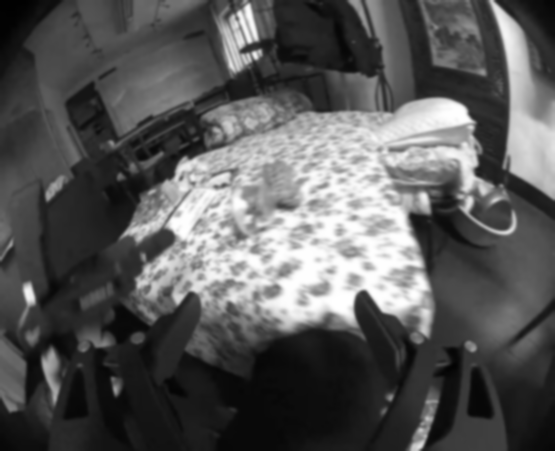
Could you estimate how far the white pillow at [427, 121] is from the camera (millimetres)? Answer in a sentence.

The white pillow at [427, 121] is at a depth of 422 millimetres.

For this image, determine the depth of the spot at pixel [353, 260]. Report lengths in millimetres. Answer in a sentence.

Along the camera's viewing axis, the spot at pixel [353, 260] is 180 millimetres out.

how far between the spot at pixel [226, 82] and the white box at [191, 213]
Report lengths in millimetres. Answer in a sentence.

The spot at pixel [226, 82] and the white box at [191, 213] sit about 3656 millimetres from each other.

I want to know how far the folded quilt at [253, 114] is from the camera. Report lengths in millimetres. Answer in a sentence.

The folded quilt at [253, 114] has a depth from the camera of 1314 millimetres.

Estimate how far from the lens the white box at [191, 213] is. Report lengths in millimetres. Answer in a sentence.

From the lens, the white box at [191, 213] is about 291 millimetres away.

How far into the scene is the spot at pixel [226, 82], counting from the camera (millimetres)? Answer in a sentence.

Looking through the camera, the spot at pixel [226, 82] is about 2809 millimetres away.

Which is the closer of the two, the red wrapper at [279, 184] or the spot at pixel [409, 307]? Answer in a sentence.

Of the red wrapper at [279, 184] and the spot at pixel [409, 307], the one in front from the camera's view is the spot at pixel [409, 307].

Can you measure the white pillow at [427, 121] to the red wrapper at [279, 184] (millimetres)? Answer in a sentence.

The distance of the white pillow at [427, 121] from the red wrapper at [279, 184] is about 513 millimetres.

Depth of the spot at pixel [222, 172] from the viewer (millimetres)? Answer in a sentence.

Measured from the camera, the spot at pixel [222, 172] is 350 millimetres away.

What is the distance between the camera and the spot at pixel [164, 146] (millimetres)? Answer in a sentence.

From the lens, the spot at pixel [164, 146] is about 2717 millimetres away.

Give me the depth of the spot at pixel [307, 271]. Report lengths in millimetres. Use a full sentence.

The camera's distance to the spot at pixel [307, 271] comes out to 186 millimetres.

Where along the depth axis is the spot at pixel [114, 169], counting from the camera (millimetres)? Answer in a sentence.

Relative to the camera, the spot at pixel [114, 169] sits at a depth of 1284 millimetres.

